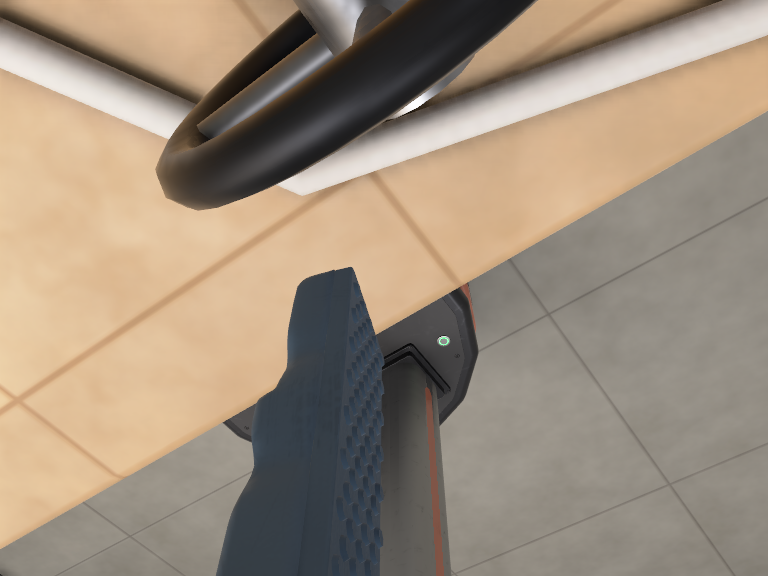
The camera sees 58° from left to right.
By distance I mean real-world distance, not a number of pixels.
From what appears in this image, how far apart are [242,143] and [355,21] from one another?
0.197ft

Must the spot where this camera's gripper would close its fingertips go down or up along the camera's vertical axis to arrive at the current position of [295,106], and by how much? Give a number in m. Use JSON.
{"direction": "up", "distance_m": 0.040}

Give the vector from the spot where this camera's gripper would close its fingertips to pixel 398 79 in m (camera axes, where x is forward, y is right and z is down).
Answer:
(-0.006, 0.005, -0.044)

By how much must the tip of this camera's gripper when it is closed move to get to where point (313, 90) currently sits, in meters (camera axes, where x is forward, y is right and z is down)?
(-0.001, -0.011, -0.043)

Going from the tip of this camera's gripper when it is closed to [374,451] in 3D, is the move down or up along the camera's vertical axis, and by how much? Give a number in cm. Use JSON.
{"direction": "down", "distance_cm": 2.2}

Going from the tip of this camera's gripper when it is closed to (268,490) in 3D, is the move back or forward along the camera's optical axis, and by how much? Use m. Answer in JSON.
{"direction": "back", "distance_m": 0.050}

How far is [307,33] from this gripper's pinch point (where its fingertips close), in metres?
0.156

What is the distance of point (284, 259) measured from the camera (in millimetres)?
349

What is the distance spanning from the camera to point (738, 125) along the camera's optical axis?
0.311m

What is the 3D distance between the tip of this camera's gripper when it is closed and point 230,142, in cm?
4.8

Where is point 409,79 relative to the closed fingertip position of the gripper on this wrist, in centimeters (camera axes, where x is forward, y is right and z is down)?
(-0.5, 0.7, -4.4)

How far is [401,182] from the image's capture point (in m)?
0.325

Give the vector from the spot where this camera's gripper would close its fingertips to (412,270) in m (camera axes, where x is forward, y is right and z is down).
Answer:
(0.214, 0.017, -0.013)

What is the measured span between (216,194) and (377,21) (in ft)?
0.182

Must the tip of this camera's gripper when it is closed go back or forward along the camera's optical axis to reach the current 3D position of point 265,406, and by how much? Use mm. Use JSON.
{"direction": "back", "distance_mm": 36}

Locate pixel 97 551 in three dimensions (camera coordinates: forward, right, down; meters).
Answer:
(1.815, -0.745, 0.686)

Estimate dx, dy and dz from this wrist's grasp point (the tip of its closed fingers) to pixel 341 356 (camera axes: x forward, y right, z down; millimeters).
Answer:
(-29, -4, 6)

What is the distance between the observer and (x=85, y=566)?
6.068 feet

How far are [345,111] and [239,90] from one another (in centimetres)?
12.0

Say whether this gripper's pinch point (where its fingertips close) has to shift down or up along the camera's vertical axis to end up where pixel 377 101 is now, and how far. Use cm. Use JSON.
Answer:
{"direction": "up", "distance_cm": 4.0}
